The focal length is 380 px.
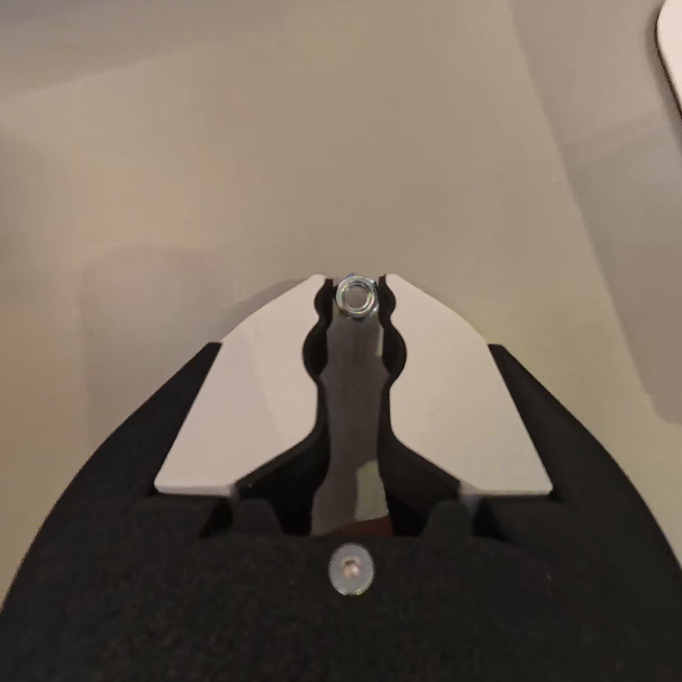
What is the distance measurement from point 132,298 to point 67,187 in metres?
0.054

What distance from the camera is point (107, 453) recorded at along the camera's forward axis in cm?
7.2

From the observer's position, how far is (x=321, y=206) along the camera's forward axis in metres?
0.162

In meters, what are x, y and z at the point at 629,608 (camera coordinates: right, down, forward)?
(0.038, 0.034, 0.051)

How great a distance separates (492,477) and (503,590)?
19 mm

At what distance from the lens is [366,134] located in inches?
6.39

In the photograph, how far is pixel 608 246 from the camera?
16.7cm

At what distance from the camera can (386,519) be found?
6.37 inches

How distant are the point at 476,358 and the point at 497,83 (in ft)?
0.503

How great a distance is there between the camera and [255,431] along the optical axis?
0.245 ft

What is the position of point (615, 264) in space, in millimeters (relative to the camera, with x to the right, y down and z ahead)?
(128, -37, 167)

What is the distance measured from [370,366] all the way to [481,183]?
0.098 meters

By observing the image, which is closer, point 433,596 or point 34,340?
point 433,596

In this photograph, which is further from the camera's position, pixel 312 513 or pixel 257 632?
pixel 312 513

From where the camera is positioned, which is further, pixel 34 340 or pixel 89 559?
pixel 34 340

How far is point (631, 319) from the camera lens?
0.549 feet

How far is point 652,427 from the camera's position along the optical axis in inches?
6.58

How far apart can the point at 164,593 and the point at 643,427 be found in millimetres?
196

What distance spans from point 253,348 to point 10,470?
0.130 m

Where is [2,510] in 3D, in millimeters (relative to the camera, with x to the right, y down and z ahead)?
(-127, 62, 155)

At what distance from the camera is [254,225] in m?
0.160
